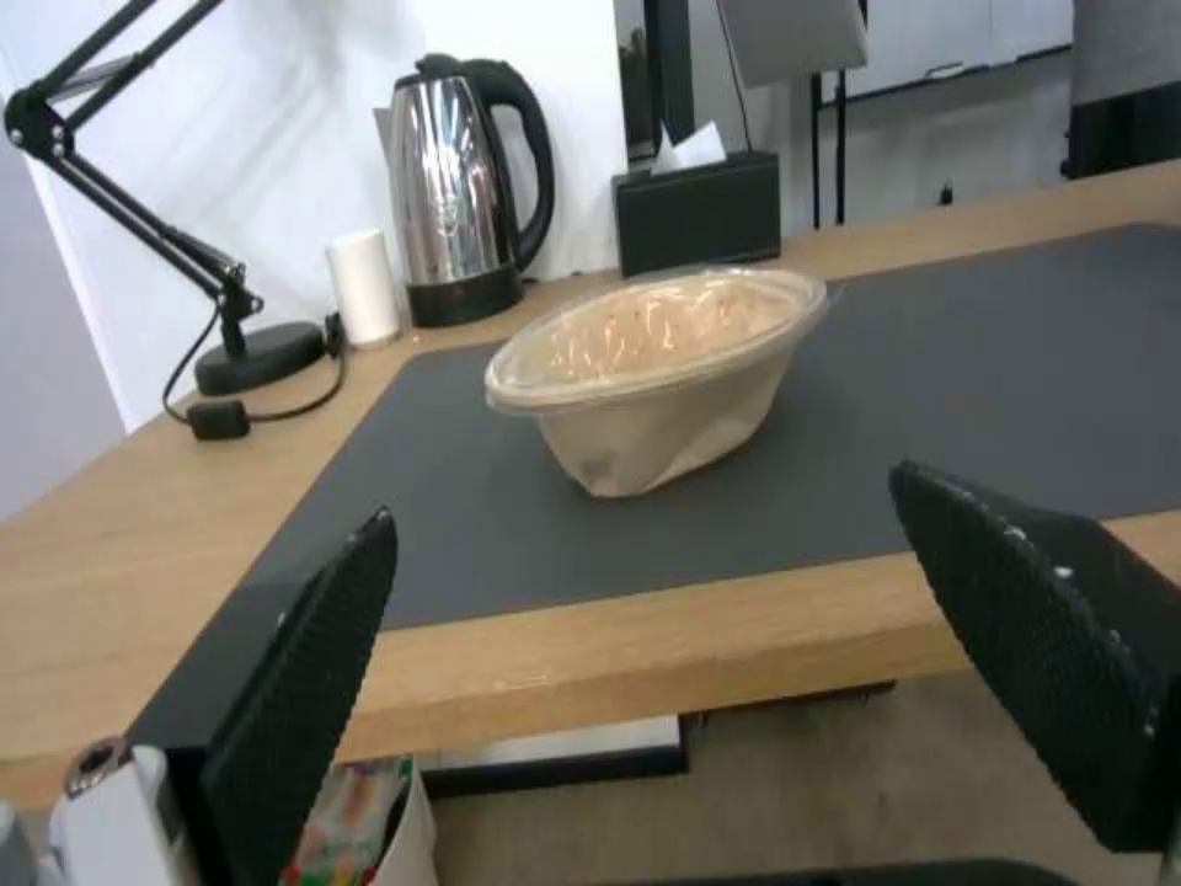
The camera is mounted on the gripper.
**Give your best guess for how wide the kettle at (465, 250) is.**
7.7 inches.

**For my lab report, what is the width of the shallow beige round dish at (646, 379)?**
5.7 inches.

**How far back from the lens is the shallow beige round dish at (646, 379)?**
11.0 inches.

